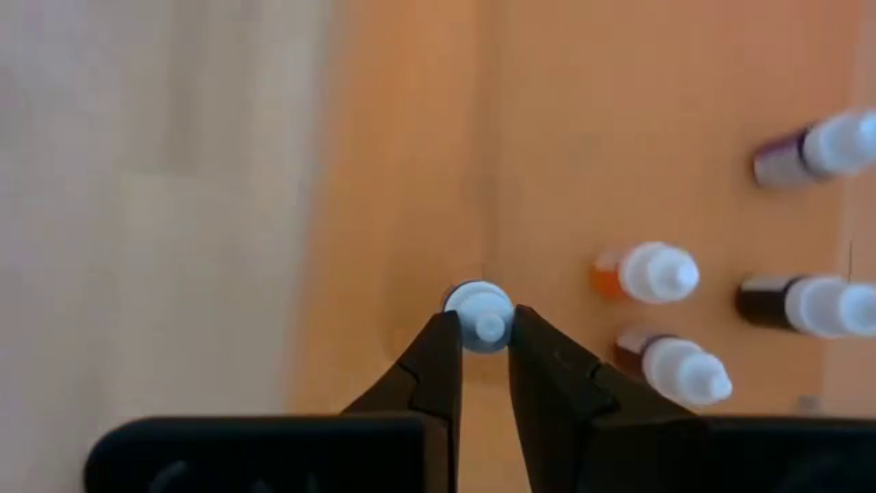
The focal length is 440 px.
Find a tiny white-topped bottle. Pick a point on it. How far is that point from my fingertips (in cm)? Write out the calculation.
Where the fingertips would meet: pixel (483, 324), depth ≈ 10.9 cm
Tiny white-topped bottle: pixel (828, 149), depth ≈ 13.4 cm
Ahead = object depth - fingertip depth = 13.4 - 10.9 = 2.5 cm
Right of the fingertips ≈ 10.9 cm
Down from the fingertips ≈ -4.9 cm
Distance = √(ahead² + right² + down²) = √(2.5² + 10.9² + (-4.9)²) = 12.2 cm
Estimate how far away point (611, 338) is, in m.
0.153
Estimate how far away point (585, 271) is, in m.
0.154
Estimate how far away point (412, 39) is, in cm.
15.8
